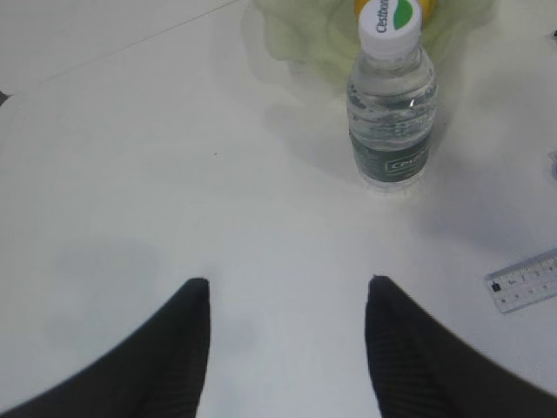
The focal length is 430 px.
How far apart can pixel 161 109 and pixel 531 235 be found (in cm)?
37.7

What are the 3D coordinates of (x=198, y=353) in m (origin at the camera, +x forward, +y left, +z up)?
(0.106, 0.020, -0.039)

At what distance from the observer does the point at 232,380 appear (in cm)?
35.1

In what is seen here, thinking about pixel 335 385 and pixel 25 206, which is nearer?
pixel 335 385

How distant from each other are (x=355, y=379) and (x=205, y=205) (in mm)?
204

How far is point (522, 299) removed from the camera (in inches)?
12.53

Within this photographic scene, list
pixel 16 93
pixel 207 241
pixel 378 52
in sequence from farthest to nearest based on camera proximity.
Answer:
pixel 16 93 > pixel 207 241 > pixel 378 52

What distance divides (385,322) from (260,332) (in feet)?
0.901

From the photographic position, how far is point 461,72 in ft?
1.313

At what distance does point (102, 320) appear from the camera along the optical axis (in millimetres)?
400

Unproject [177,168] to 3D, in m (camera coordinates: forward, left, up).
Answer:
(0.442, 0.104, 0.027)

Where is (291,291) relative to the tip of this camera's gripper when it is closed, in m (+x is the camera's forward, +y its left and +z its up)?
(0.244, -0.009, -0.050)

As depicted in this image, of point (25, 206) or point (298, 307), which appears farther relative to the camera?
point (25, 206)

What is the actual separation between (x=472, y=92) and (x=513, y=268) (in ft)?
0.527

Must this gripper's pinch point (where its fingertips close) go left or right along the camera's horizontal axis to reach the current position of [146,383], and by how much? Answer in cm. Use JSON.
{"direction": "left", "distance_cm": 2.4}

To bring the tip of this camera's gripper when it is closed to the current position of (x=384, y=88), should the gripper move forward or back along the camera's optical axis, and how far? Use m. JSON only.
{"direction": "forward", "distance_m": 0.134}

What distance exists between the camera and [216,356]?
1.186ft

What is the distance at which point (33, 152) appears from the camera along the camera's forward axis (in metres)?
0.501

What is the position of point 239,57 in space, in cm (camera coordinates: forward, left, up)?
(47.6, 4.3, 15.3)

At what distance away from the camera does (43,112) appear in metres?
0.521

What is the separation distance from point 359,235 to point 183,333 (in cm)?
29.0

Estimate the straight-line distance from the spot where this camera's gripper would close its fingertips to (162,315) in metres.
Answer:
0.038

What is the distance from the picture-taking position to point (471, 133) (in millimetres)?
376

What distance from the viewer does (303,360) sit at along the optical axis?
34.3 centimetres

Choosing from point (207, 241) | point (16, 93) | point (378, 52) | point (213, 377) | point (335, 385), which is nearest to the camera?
point (378, 52)

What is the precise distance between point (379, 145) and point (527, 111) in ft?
0.541

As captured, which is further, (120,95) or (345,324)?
(120,95)
